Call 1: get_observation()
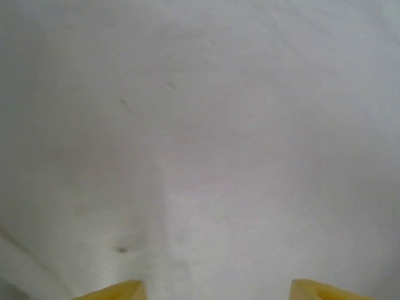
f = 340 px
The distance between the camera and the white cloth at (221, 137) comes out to 19 cm.
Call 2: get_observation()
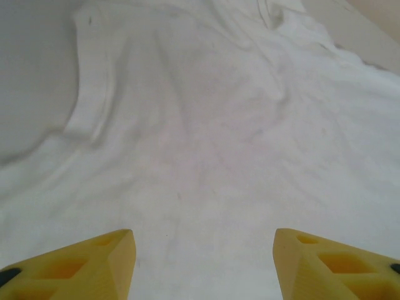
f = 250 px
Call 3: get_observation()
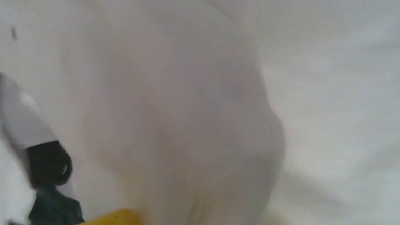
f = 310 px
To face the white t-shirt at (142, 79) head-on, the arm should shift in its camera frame up.
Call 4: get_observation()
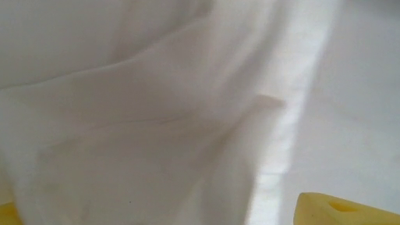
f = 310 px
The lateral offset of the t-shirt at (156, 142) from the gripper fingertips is 1 cm to the left.
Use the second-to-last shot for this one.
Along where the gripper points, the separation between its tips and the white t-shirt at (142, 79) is 7 cm.
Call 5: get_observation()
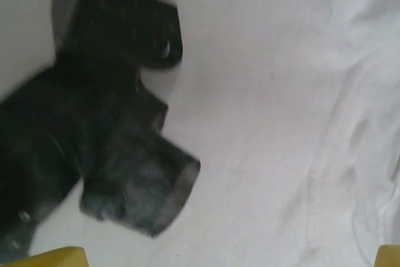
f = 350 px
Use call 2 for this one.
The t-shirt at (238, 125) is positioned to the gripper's right.
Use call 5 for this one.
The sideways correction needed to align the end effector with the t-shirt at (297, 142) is 4 cm to the right.
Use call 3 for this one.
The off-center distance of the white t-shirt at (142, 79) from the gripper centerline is 1 cm to the left.
